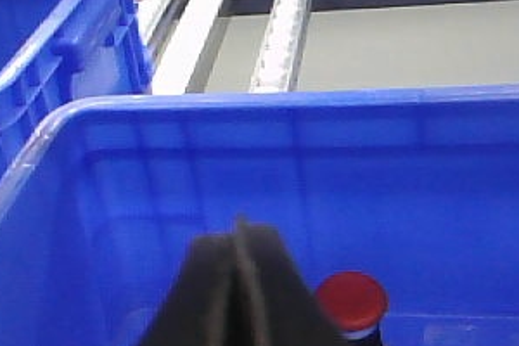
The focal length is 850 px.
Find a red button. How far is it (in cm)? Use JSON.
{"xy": [352, 298], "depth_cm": 45.6}
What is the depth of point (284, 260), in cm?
10.0
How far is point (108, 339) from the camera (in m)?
0.542
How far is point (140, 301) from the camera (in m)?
0.565
